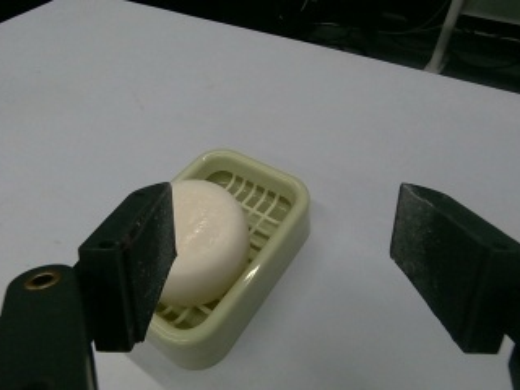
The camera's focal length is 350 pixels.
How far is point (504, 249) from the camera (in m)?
0.07
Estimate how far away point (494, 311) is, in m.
0.07
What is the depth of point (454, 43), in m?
1.52
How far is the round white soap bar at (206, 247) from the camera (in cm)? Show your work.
Real size ≈ 6.2 cm
Opposite edges: (201, 303), (213, 185)
Size in pixels = √((213 − 201)² + (303 − 185)²) = 119 px
Distance from the camera = focal length × real size ÷ size in pixels = 350 × 6.2 ÷ 119 = 18.2 cm
